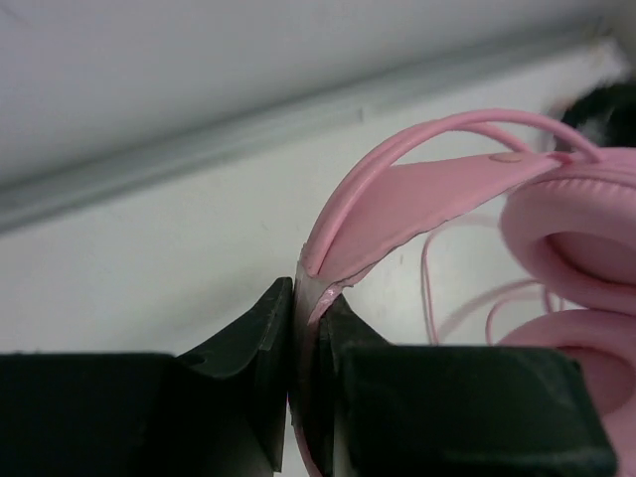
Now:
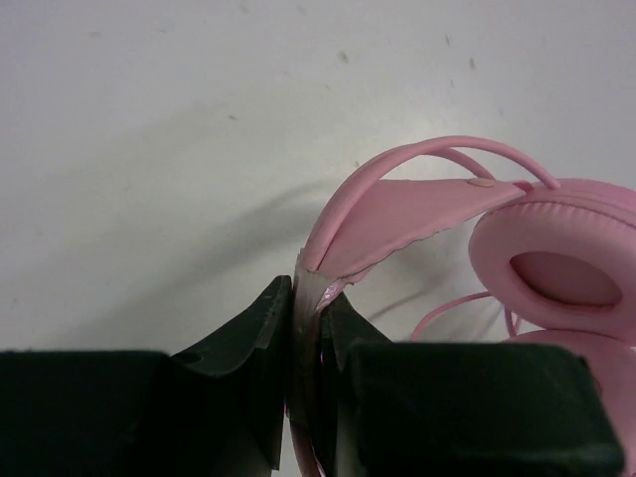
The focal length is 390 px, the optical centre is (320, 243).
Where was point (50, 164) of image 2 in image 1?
[140, 309]
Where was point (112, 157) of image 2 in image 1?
[177, 307]
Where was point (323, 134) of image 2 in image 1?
hidden
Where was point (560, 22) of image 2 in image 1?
[454, 246]
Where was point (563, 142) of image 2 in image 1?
[460, 318]
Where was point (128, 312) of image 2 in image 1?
hidden
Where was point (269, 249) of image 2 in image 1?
hidden
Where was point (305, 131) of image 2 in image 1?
hidden
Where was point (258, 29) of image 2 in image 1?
[273, 241]
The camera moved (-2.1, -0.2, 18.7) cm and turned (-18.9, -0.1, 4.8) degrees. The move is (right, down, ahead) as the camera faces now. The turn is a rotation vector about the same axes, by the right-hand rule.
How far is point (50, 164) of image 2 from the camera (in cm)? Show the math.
Match in image 1: (140, 309)
Lens distortion: small
With the camera's turn undone = (140, 309) rotated by (18.9, 0.1, -4.8) degrees = (143, 194)
Shift in x = 143 − 50 = 93 px
Pixels from centre = 143 − 320 = -177 px
Depth = (focal length × move right − pixels from centre × move ahead) / shift = (390 × (-2.1) − (-177) × 18.7) / 93 = (-819 − (-3309.9)) / 93 = 2490.9 / 93 = 26.8 cm
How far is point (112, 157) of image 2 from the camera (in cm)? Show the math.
Match in image 1: (177, 307)
Lens distortion: small
With the camera's turn undone = (177, 307) rotated by (18.9, 0.1, -4.8) degrees = (179, 189)
Shift in x = 179 − 112 = 67 px
Pixels from centre = 179 − 320 = -141 px
Depth = (focal length × move right − pixels from centre × move ahead) / shift = (390 × (-2.1) − (-141) × 18.7) / 67 = (-819 − (-2636.7)) / 67 = 1817.7 / 67 = 27.1 cm
